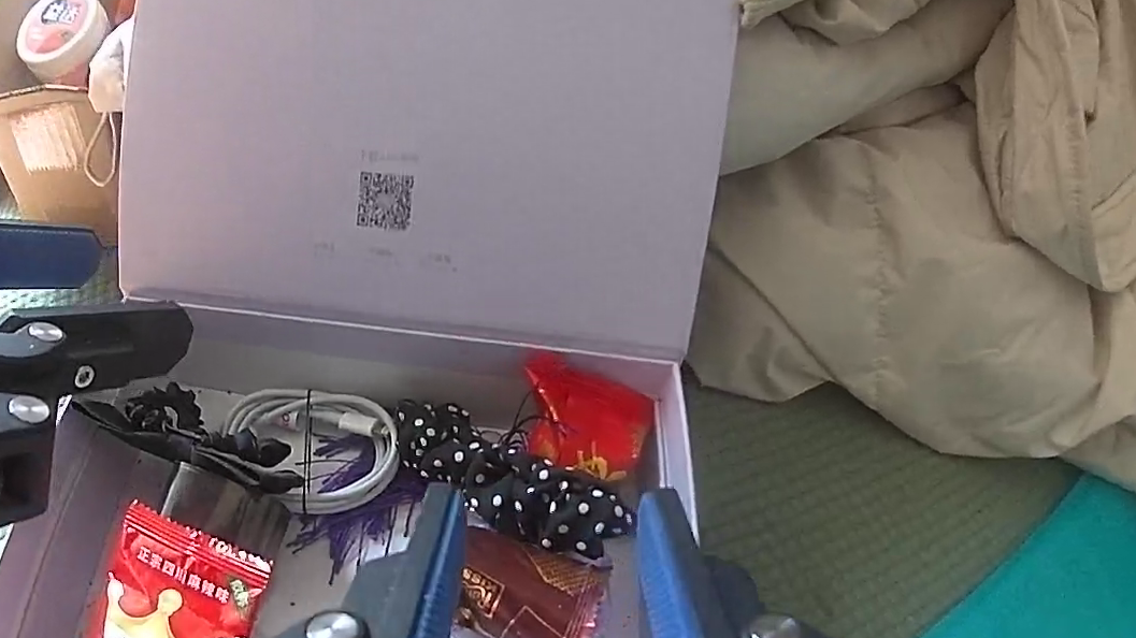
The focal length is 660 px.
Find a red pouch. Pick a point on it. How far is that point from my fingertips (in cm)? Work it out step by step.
Where the fingertips would meet: pixel (553, 509), depth ≈ 12.9 cm
Red pouch: pixel (587, 428), depth ≈ 23.7 cm
Forward = object depth - fingertip depth = 23.7 - 12.9 = 10.8 cm
Right of the fingertips ≈ 1.3 cm
Down from the fingertips ≈ 0.0 cm
Distance = √(forward² + right² + down²) = √(10.8² + 1.3² + 0.0²) = 10.9 cm
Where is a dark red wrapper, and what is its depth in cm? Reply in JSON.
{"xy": [530, 597], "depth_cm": 18.9}
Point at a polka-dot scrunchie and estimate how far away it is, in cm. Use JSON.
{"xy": [522, 477], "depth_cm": 21.9}
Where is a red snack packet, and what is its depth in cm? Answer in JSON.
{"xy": [176, 608], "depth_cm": 17.3}
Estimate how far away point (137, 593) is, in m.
0.174
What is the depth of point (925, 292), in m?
0.259
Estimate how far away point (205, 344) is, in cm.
24.9
